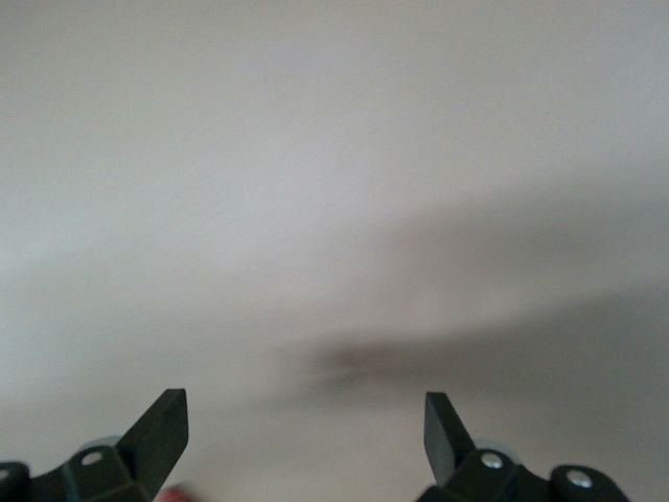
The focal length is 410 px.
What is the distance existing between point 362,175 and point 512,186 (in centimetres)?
7.2

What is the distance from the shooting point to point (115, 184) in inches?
9.10

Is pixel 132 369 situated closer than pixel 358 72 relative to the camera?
No

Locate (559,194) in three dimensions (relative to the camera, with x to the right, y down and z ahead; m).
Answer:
(0.104, -0.027, 0.187)

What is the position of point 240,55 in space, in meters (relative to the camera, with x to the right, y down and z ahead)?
(-0.050, -0.101, 0.207)

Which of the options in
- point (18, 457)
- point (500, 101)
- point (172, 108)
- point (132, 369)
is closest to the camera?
point (500, 101)

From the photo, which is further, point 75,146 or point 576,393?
point 75,146

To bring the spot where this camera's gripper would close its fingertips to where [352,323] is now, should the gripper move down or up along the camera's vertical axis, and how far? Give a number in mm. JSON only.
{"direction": "up", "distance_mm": 22}

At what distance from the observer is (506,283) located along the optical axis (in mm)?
197

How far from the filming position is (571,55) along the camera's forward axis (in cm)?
17.9

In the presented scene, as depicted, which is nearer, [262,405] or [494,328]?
[494,328]

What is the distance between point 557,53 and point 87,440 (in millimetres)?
344

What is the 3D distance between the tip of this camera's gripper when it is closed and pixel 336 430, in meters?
0.07

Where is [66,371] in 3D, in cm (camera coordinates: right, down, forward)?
(-17.2, 7.6, 25.5)

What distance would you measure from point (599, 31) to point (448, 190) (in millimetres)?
93

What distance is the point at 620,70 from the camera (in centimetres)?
17.6

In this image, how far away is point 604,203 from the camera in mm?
184

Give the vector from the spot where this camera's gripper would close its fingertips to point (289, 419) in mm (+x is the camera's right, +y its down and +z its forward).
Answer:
(-16, 35, 65)

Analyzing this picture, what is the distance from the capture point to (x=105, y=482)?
97 mm

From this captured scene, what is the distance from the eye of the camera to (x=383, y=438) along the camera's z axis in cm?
21.9

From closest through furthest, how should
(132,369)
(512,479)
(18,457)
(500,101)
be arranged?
(512,479), (500,101), (132,369), (18,457)

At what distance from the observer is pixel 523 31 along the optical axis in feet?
0.60

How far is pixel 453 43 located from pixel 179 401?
192 mm

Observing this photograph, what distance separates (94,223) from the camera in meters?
0.24

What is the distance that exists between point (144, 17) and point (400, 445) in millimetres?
269

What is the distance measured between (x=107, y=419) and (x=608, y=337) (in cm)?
29.0

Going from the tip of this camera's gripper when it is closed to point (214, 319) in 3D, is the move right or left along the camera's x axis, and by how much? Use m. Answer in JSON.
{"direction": "left", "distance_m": 0.059}
